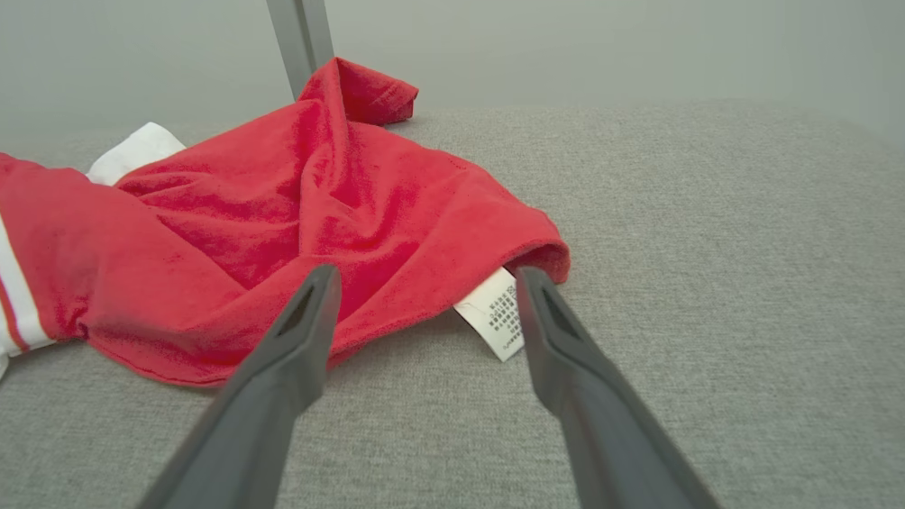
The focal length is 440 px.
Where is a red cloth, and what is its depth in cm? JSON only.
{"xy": [165, 259], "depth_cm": 18.6}
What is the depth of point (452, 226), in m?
0.193
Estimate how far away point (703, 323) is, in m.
0.182
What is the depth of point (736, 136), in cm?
30.8
